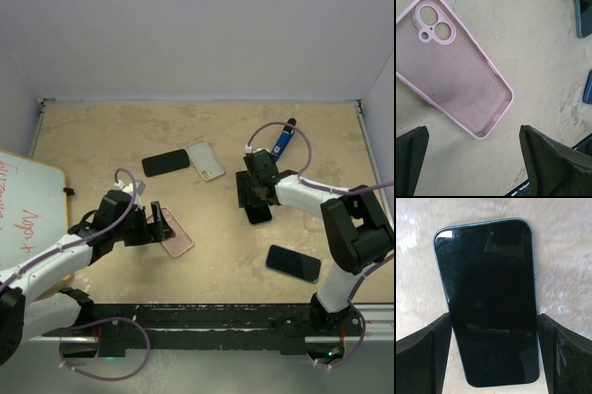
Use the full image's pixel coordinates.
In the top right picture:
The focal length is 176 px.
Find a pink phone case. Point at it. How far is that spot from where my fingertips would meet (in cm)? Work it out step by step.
Where the fingertips would meet: pixel (474, 129), depth ≈ 14.8 cm
Pink phone case: pixel (442, 69), depth ≈ 17.7 cm
Ahead = object depth − fingertip depth = 17.7 − 14.8 = 2.9 cm
Right of the fingertips ≈ -3.3 cm
Down from the fingertips ≈ -5.5 cm
Total distance = √(ahead² + right² + down²) = √(2.9² + (-3.3)² + (-5.5)²) = 7.0 cm
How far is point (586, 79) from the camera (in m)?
0.347
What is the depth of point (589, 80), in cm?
34.4
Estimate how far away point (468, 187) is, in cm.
23.0
